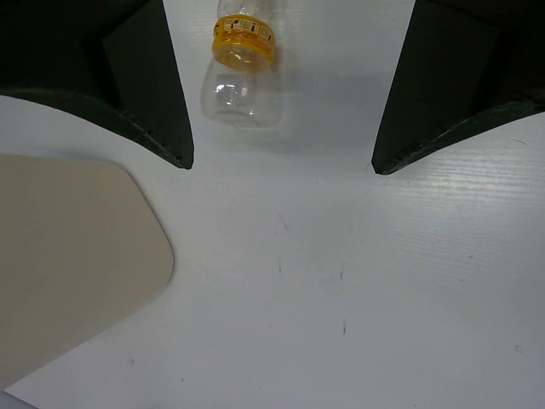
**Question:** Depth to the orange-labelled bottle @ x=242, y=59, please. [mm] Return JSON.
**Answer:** {"answer_mm": 307}

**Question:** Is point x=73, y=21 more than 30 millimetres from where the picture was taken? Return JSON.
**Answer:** {"answer": true}

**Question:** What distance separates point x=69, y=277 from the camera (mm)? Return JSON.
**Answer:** {"answer_mm": 271}

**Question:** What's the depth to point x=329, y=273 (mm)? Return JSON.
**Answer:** {"answer_mm": 327}

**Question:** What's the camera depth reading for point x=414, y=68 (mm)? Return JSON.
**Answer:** {"answer_mm": 112}

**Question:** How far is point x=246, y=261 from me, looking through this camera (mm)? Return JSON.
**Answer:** {"answer_mm": 361}

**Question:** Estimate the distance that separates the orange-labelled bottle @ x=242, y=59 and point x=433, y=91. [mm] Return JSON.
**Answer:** {"answer_mm": 243}

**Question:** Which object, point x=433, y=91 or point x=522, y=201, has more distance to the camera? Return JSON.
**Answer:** {"answer": "point x=522, y=201"}

